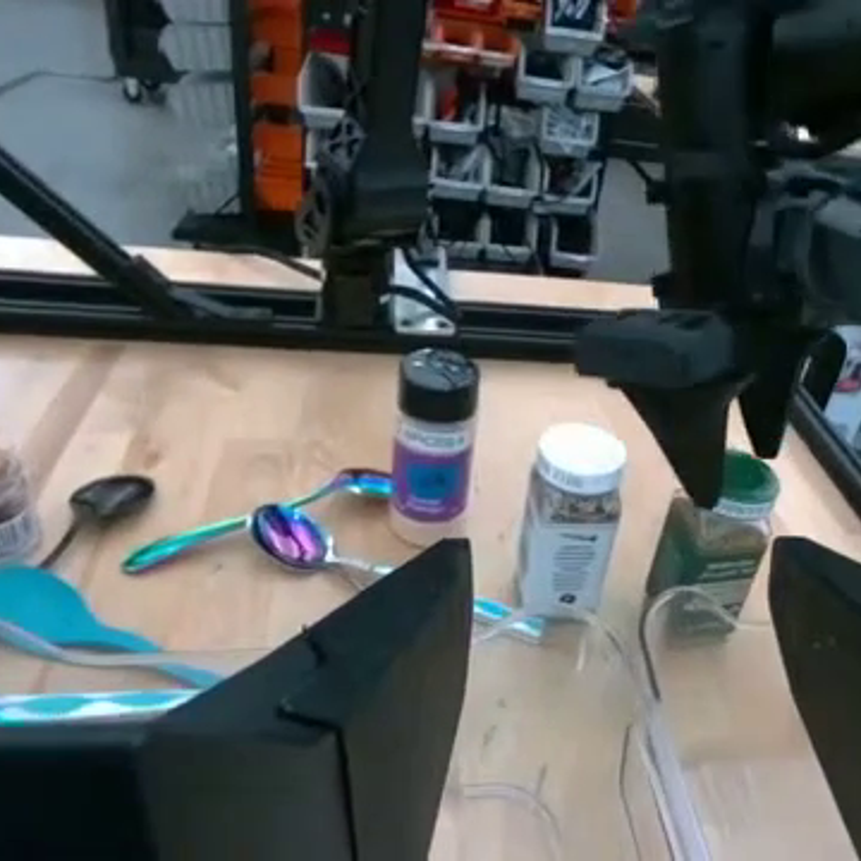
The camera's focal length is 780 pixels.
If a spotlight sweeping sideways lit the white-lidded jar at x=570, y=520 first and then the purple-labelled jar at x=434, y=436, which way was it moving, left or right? left
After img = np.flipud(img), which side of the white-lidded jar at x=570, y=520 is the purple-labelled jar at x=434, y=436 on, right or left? left
